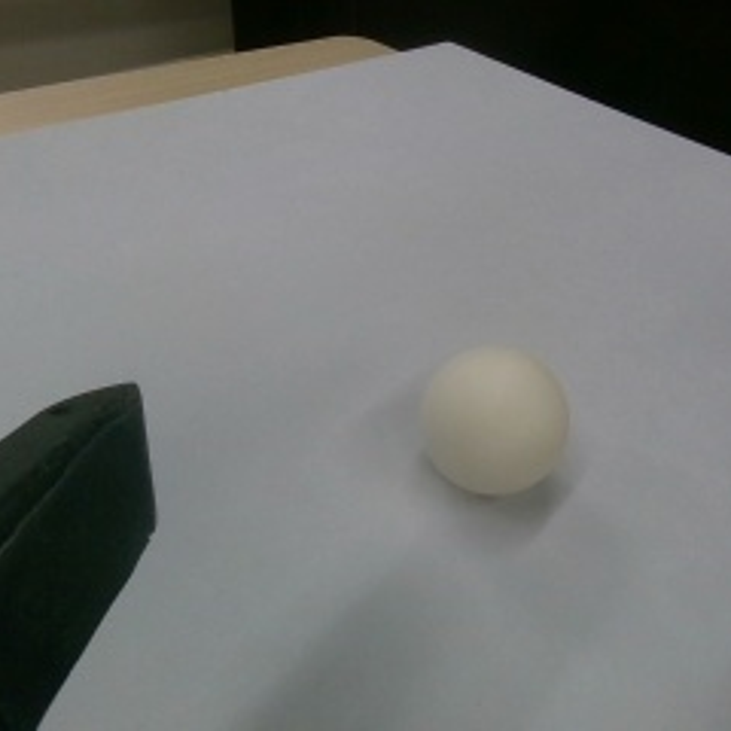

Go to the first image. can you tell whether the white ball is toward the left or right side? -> right
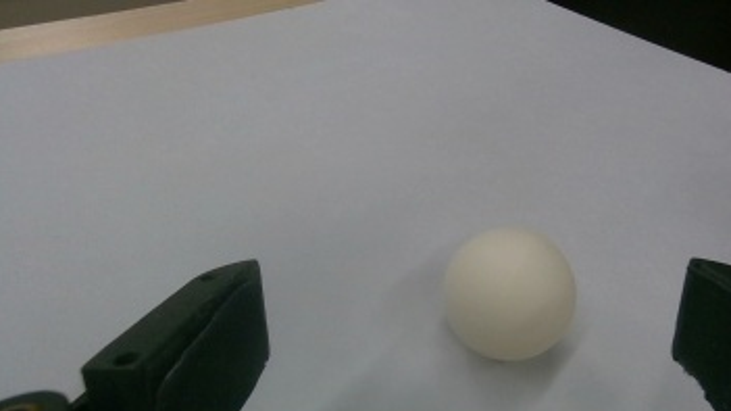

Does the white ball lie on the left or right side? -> right
